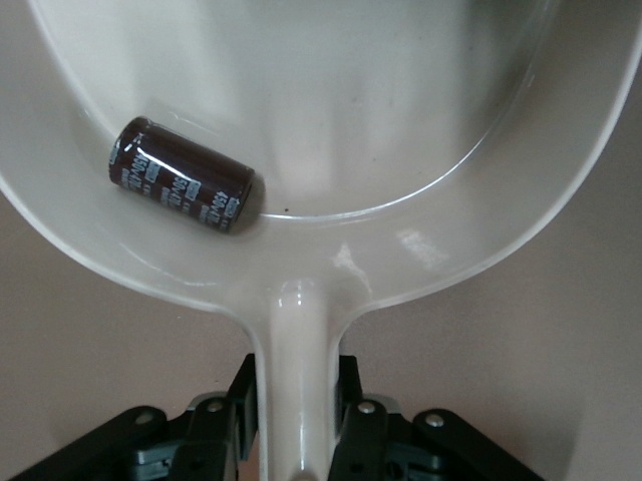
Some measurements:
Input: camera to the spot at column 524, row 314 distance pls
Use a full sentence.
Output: Along the camera's viewing axis, the spot at column 524, row 314 is 21.2 centimetres out.
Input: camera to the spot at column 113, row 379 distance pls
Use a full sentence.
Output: Along the camera's viewing axis, the spot at column 113, row 379 is 22.4 centimetres out.
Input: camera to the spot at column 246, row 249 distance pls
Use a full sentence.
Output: Along the camera's viewing axis, the spot at column 246, row 249 is 17.2 centimetres out.
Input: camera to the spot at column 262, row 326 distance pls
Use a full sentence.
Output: Along the camera's viewing axis, the spot at column 262, row 326 is 14.6 centimetres out.
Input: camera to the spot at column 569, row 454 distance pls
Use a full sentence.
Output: Along the camera's viewing axis, the spot at column 569, row 454 is 25.4 centimetres out.
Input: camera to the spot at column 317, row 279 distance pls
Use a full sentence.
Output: Along the camera's viewing axis, the spot at column 317, row 279 is 16.0 centimetres out.
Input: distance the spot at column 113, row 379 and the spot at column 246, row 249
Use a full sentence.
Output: Going straight from the spot at column 113, row 379 to the spot at column 246, row 249 covers 12.8 centimetres.
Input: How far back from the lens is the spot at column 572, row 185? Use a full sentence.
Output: The spot at column 572, row 185 lies at roughly 13.7 centimetres from the camera.
